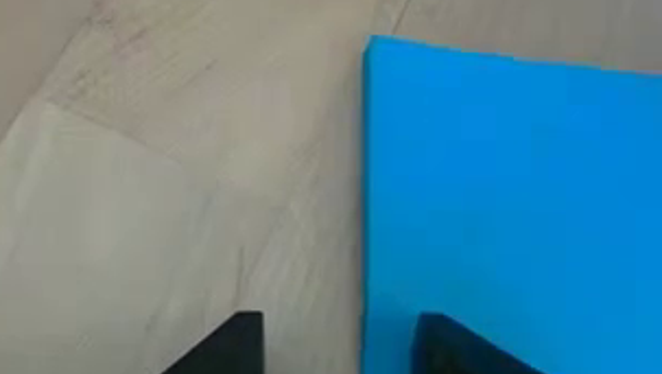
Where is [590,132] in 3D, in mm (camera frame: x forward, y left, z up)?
(137, -47, 10)

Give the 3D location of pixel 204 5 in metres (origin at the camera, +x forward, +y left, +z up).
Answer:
(0.127, 0.023, 0.032)

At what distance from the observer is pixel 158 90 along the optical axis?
0.12m

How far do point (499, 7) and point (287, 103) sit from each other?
51mm

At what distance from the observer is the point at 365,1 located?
0.14m

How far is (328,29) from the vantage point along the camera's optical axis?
0.13 m

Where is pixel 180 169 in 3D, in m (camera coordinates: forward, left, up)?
(0.112, 0.024, 0.003)

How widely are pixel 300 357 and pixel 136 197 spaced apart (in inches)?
1.39

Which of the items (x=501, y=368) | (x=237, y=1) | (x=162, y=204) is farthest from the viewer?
(x=237, y=1)

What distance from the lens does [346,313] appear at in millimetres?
110

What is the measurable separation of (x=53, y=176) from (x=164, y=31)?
0.03 meters

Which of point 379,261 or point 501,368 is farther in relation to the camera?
point 379,261

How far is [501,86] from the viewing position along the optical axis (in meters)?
0.14

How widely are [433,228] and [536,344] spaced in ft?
0.08

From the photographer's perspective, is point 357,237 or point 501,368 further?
point 357,237

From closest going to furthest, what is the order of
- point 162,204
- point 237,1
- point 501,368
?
point 501,368 < point 162,204 < point 237,1

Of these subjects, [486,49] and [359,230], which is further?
[486,49]

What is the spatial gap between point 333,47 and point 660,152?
64 mm

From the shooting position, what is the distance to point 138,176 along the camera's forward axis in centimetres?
11.0

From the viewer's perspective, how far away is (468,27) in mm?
142

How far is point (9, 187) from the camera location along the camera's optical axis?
10.3 centimetres

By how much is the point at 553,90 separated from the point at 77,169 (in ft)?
0.29

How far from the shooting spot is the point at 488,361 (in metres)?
0.09
